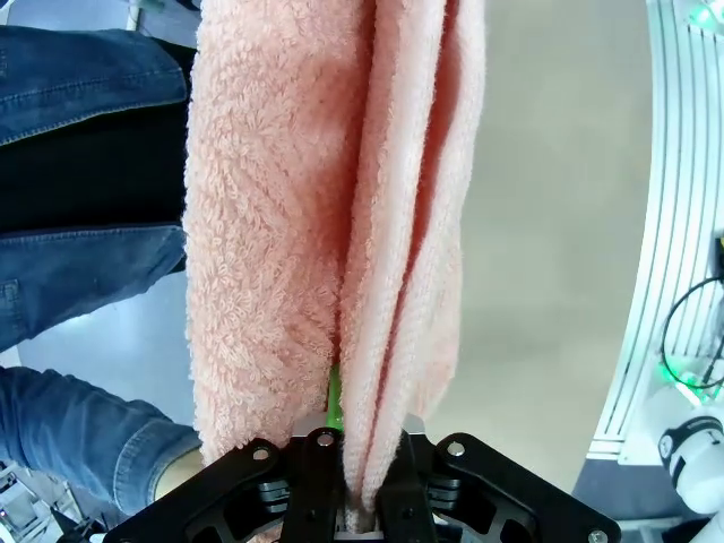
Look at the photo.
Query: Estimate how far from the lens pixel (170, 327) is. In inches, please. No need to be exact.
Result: 71 in.
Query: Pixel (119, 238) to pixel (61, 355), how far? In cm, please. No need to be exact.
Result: 250 cm.
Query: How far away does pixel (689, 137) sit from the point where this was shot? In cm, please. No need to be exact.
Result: 50 cm.
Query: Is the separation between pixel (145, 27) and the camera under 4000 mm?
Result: Yes.
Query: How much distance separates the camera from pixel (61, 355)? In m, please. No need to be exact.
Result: 2.18 m.
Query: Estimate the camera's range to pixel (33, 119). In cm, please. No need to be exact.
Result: 29 cm.
